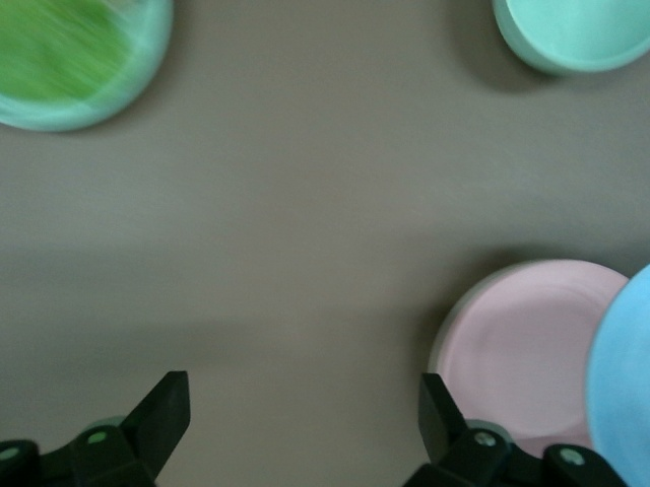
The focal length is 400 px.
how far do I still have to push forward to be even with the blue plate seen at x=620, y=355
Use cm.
Close to 9.3 cm.
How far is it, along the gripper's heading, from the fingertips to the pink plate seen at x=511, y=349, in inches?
Something like 6.5 in.
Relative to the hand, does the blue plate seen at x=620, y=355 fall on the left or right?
The blue plate seen at x=620, y=355? right.
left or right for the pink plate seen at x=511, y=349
Should be right.
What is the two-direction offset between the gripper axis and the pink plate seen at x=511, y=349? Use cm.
Move the gripper 16.5 cm right and 3.8 cm down.
